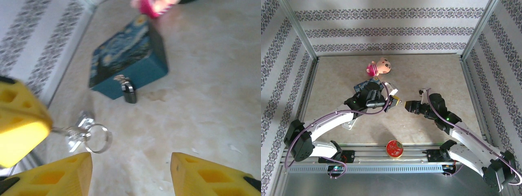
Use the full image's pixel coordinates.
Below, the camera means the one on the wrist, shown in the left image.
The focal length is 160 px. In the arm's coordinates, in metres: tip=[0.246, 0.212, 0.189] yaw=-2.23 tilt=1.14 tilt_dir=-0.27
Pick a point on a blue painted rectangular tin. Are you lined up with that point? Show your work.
Blue painted rectangular tin: pixel (130, 57)
Going straight down, the gripper lands at: (215, 180)
Offset right in the image: about -0.078 m
Offset up in the image: about 0.214 m
Image right, in the arm's axes = (cos(yaw), sin(yaw)) = (cos(-2.23), sin(-2.23)) = (-0.612, -0.790)
Image up, in the arm's axes = (-sin(yaw), cos(yaw)) = (0.790, -0.612)
Move = offset right * image right + offset up * image up = -0.078 * (-0.612, -0.790) + 0.214 * (0.790, -0.612) = (0.217, -0.069) m
Target = tip + move = (0.246, 0.212) + (0.217, -0.069) = (0.463, 0.143) m
Distance to move = sqrt(0.217^2 + (-0.069)^2) = 0.228 m
Lined up (within 0.02 m)? 0.228 >= 0.02, so no
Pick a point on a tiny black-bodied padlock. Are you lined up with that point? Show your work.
Tiny black-bodied padlock: pixel (129, 94)
Going straight down, the gripper lands at: (215, 180)
Offset right in the image: about -0.121 m
Offset up in the image: about 0.172 m
Image right, in the arm's axes = (cos(yaw), sin(yaw)) = (cos(-2.23), sin(-2.23)) = (-0.612, -0.790)
Image up, in the arm's axes = (-sin(yaw), cos(yaw)) = (0.790, -0.612)
Move = offset right * image right + offset up * image up = -0.121 * (-0.612, -0.790) + 0.172 * (0.790, -0.612) = (0.210, -0.010) m
Target = tip + move = (0.246, 0.212) + (0.210, -0.010) = (0.456, 0.202) m
Distance to move = sqrt(0.210^2 + (-0.010)^2) = 0.210 m
Lined up (within 0.02 m)? 0.210 >= 0.02, so no
